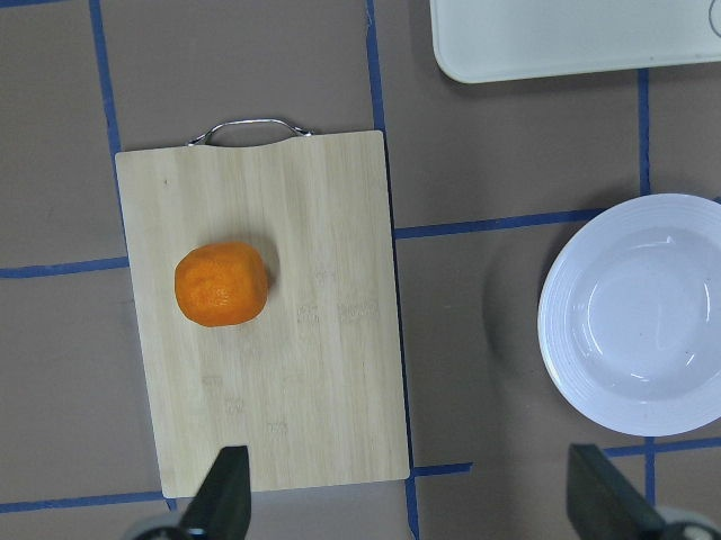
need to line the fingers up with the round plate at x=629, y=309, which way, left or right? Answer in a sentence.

With the gripper as reference, the round plate sits to the right.

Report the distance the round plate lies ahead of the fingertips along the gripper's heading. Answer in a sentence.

To be level with the round plate, the gripper must still advance 13.3 inches.

